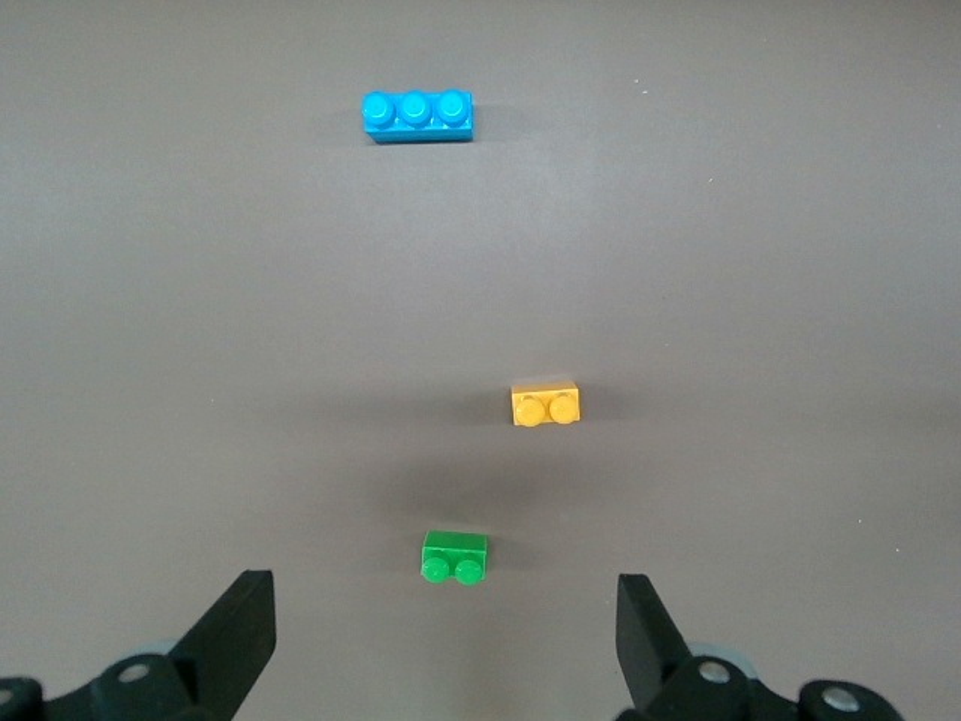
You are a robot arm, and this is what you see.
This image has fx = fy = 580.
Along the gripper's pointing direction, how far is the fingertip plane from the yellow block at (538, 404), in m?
0.375 m
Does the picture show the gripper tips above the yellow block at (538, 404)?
no
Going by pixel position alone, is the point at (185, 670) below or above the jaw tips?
below
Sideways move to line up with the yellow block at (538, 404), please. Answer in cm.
5.9 cm right
